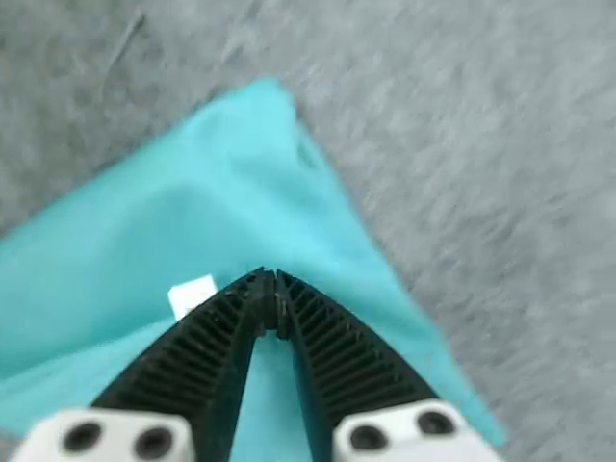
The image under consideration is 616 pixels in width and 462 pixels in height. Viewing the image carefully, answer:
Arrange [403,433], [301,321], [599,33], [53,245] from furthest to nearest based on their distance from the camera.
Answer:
1. [599,33]
2. [53,245]
3. [301,321]
4. [403,433]

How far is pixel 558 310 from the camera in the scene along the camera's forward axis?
7.60 inches

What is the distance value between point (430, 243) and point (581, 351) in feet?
0.303

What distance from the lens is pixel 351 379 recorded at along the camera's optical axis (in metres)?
0.090

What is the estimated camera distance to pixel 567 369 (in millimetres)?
200

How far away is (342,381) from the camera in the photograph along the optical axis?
0.089 meters

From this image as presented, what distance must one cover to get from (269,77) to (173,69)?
0.033m

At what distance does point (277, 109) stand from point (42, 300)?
0.101 m

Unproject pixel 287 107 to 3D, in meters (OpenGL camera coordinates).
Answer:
(-0.006, 0.041, -0.153)

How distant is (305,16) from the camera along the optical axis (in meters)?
0.157

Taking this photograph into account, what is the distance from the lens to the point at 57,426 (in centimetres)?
7.3

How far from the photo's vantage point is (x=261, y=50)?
0.157m

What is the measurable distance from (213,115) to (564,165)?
142 millimetres

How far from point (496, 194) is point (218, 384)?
5.48 inches

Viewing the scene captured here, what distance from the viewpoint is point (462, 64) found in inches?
6.59

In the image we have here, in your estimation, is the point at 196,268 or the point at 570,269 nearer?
the point at 196,268

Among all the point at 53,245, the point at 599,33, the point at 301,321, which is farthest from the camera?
the point at 599,33

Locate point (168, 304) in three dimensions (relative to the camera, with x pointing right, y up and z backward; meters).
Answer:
(-0.047, -0.028, -0.152)

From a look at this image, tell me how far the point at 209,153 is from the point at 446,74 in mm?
94

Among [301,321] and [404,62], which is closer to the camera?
[301,321]

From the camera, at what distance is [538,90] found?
173mm

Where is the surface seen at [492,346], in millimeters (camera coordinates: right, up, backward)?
(83, -53, -192)

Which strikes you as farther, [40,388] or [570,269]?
[570,269]
